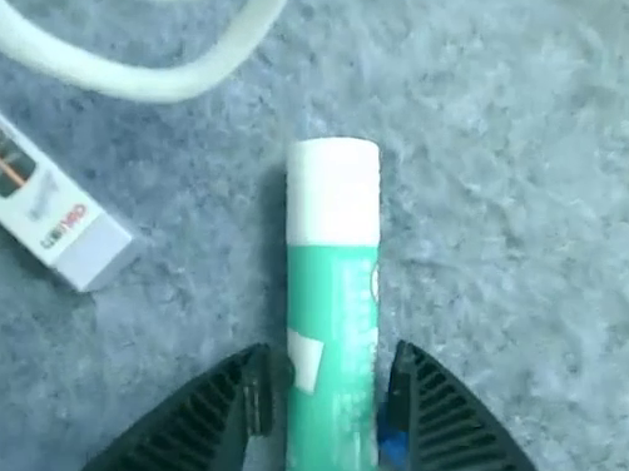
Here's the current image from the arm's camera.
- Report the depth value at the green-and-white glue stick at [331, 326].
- ~11.4 centimetres
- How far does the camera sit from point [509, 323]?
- ~13.3 centimetres
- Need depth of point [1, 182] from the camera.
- ~11.4 centimetres
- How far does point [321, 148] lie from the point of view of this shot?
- ~11.6 centimetres
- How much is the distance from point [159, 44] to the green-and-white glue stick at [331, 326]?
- ~7.7 centimetres
